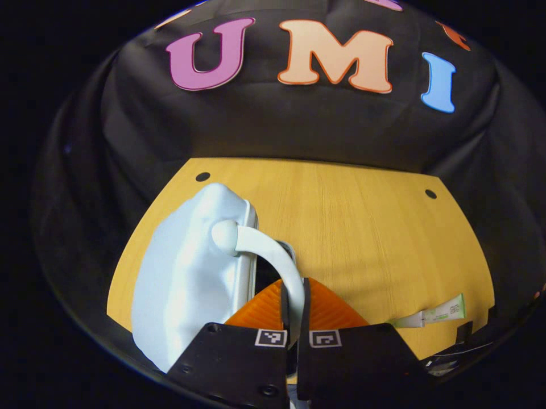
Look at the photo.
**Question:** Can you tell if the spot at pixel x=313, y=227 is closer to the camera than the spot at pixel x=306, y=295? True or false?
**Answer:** False

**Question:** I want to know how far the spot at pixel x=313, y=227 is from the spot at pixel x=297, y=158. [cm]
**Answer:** Roughly 33.0 centimeters

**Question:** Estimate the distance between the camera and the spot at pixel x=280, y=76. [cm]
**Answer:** Roughly 38.4 centimeters

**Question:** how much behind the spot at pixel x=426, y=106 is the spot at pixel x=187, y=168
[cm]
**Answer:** Roughly 33.0 centimeters

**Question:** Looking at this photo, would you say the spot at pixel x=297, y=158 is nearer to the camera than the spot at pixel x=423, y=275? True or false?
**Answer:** False

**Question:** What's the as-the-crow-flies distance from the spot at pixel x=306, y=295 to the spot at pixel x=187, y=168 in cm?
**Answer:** Roughly 71.1 centimeters

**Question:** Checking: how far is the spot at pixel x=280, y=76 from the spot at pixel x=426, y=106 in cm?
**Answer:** Roughly 47.2 centimeters

